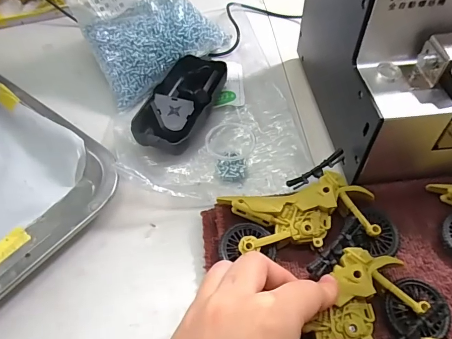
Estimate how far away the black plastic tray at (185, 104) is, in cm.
33.0
